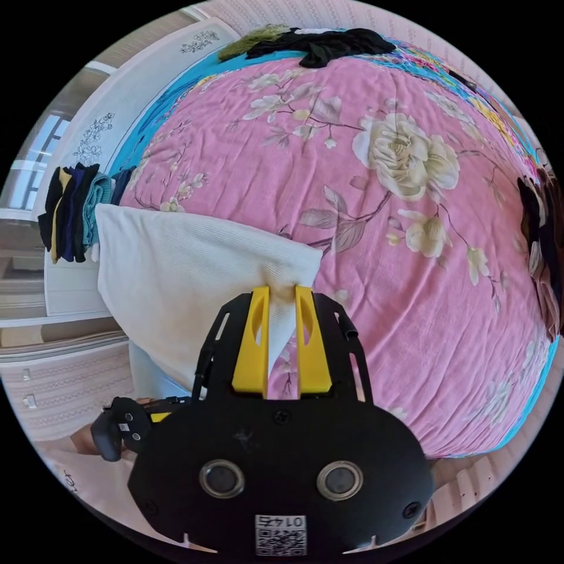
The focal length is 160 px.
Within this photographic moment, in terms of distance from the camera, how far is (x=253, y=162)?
0.796 ft

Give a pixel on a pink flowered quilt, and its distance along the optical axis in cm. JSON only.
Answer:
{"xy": [411, 247], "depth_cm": 16.7}

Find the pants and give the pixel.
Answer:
[188, 276]

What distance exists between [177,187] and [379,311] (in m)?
0.443

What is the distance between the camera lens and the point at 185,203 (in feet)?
0.897

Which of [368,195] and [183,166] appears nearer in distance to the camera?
[368,195]

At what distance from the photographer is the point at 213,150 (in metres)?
0.265

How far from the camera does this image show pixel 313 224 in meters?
0.212

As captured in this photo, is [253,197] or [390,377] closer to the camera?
[390,377]

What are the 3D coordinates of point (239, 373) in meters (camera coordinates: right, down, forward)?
(-0.017, 0.037, 0.063)

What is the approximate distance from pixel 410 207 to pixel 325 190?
125 millimetres

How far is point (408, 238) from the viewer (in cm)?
16.9

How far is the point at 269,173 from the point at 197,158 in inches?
7.80

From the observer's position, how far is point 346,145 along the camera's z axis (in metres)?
0.202

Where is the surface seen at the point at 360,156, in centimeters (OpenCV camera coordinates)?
(12.8, -20.9, 19.7)

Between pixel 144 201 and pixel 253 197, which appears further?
pixel 144 201

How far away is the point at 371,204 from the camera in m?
0.189

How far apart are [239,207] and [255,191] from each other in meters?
0.037

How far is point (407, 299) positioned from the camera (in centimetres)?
16.5
